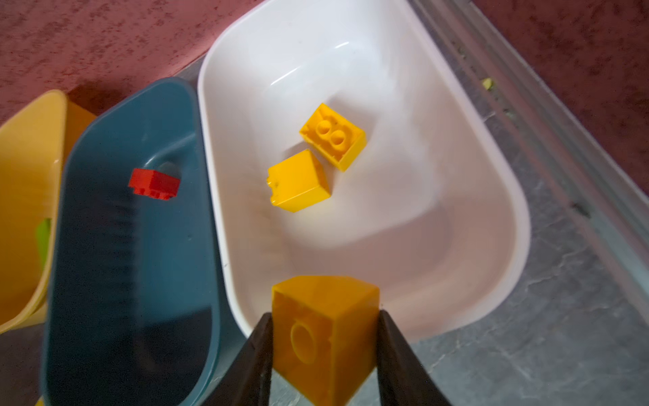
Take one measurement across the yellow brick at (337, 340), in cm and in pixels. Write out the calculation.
Real size ≈ 3.8 cm
Edge pixels: (273, 339), (376, 342)
Size in the image = √((376 − 273)² + (342 − 339)²) = 103 px
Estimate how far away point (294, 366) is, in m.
0.078
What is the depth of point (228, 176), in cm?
17.4
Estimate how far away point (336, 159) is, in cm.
18.8
